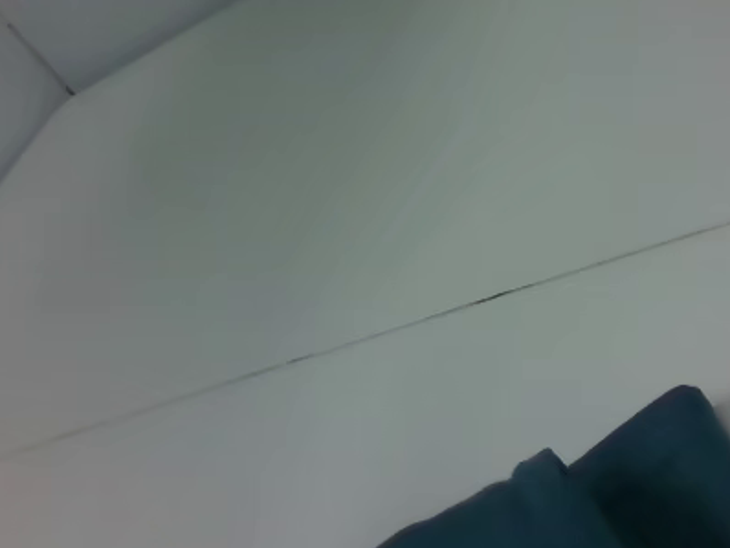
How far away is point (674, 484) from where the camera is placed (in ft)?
1.10

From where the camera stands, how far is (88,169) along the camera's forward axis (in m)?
1.01

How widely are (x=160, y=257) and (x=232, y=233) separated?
0.234ft

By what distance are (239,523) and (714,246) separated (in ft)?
0.73

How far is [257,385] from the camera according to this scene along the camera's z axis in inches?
21.49

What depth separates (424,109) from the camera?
65.6 cm

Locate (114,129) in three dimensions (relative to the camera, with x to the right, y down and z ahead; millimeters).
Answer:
(-238, -138, 1049)

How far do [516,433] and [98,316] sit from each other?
406 millimetres

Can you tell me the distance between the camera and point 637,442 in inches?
13.99

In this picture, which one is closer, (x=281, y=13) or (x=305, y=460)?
(x=305, y=460)

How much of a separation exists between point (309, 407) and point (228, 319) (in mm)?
128

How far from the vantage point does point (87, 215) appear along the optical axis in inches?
36.00

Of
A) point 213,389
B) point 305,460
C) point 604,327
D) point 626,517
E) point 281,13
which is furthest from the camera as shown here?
point 281,13

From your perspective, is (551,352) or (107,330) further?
(107,330)

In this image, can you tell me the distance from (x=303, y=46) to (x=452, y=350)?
469 millimetres

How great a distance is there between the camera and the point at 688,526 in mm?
324

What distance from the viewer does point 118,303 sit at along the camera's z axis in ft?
2.40

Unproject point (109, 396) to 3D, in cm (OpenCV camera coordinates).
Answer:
(-14.6, 7.0, 63.9)

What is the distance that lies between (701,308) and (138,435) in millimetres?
312

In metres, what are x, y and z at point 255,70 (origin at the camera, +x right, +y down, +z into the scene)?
(-0.090, -0.168, 0.908)

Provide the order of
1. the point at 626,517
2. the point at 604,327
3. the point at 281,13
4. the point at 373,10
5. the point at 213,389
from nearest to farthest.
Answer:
the point at 626,517, the point at 604,327, the point at 213,389, the point at 373,10, the point at 281,13

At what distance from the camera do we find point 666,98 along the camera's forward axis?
50.5 centimetres

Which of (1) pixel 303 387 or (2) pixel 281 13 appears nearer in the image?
(1) pixel 303 387
